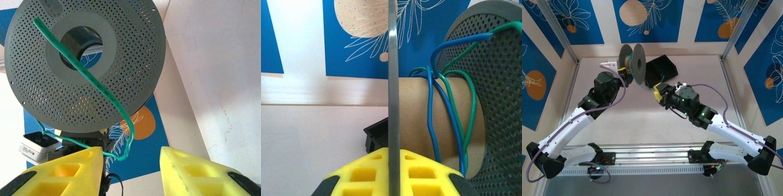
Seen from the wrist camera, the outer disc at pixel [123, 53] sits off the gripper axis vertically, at 3.6 centimeters up.
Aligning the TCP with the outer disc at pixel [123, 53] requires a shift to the left.
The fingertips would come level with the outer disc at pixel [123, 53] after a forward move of 11.5 centimeters.
